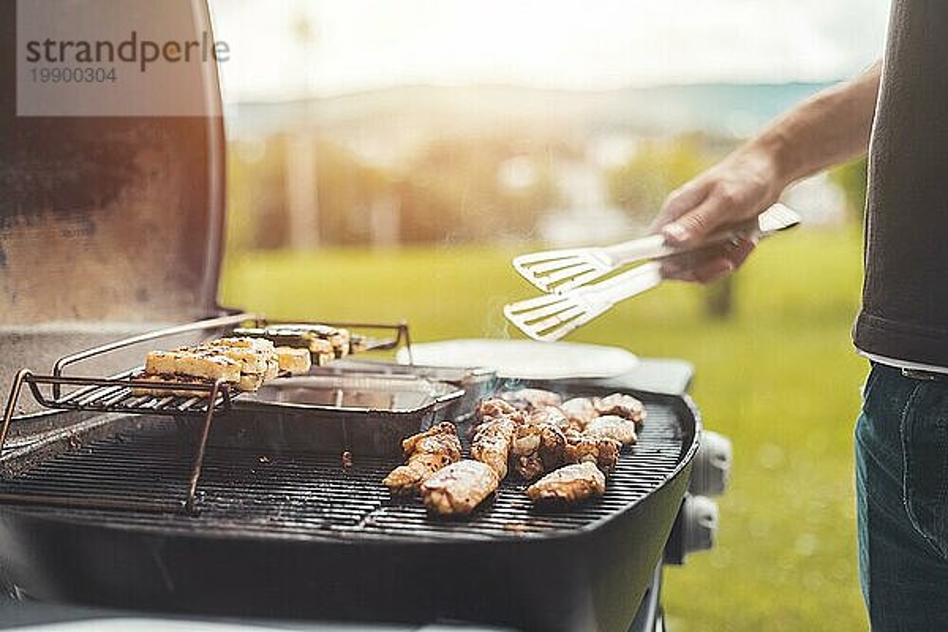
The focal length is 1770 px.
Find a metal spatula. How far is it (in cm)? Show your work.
Location: (631, 252)
Endpoints: (523, 277), (798, 217)
Span in pixels = sqrt((798 - 523)^2 + (277 - 217)^2) = 281 px
Physical span: about 30.1 cm
Depth = focal length * physical span / span in pixels = 1770 * 30.1 / 281 = 189.6 cm
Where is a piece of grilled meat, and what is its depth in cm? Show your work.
Location: (569, 484)
Endpoints: (526, 493), (604, 477)
Span in pixels = sqrt((604 - 526)^2 + (493 - 477)^2) = 80 px
Physical span: about 7.2 cm
Depth = focal length * physical span / span in pixels = 1770 * 7.2 / 80 = 159.3 cm
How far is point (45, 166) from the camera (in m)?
2.025
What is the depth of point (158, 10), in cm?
218.9
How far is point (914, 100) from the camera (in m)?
1.719
